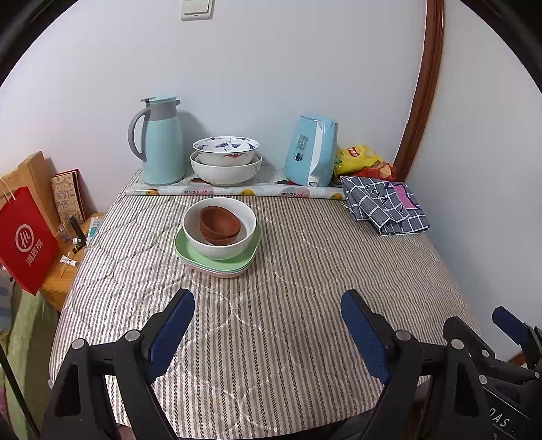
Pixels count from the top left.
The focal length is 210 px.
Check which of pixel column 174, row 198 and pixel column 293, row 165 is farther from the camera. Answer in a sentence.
Pixel column 293, row 165 is further away.
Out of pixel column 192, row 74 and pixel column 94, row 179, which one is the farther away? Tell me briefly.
Pixel column 94, row 179, by depth.
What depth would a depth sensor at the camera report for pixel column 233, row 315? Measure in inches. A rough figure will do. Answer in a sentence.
The camera is 11 in from pixel column 233, row 315.
